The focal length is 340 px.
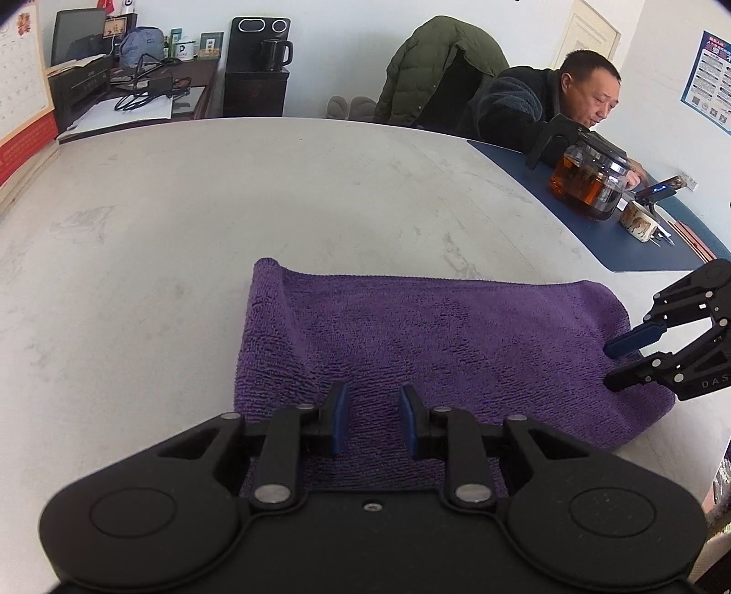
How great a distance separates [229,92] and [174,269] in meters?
1.53

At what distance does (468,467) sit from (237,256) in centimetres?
21.5

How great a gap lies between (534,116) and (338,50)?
1.36m

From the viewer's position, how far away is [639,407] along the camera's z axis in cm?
20.4

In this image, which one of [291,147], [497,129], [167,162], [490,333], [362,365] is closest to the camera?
[362,365]

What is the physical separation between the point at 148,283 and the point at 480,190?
39.7cm

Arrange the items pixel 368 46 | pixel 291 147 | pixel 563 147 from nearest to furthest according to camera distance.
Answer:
pixel 291 147 < pixel 563 147 < pixel 368 46

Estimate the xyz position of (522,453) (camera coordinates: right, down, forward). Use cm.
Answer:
(3.6, 3.4, 7.2)

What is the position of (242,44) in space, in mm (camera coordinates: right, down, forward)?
(-658, -1345, 1201)

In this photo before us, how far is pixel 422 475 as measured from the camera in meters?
0.15

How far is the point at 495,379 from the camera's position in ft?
0.64

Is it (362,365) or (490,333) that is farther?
(490,333)

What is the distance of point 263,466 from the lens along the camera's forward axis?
0.221ft

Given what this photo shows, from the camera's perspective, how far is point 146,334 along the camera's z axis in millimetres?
169

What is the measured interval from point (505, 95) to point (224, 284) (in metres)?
0.84

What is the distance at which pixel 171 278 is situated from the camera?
0.20 metres

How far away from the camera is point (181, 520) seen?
0.05 meters

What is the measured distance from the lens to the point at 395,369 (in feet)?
0.60

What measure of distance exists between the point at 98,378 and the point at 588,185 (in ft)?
2.11

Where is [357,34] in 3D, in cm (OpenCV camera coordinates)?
(-9.4, -154.9, 141.4)

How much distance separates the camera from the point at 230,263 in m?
0.22

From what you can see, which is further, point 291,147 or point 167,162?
point 291,147

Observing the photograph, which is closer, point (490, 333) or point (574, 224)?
point (490, 333)
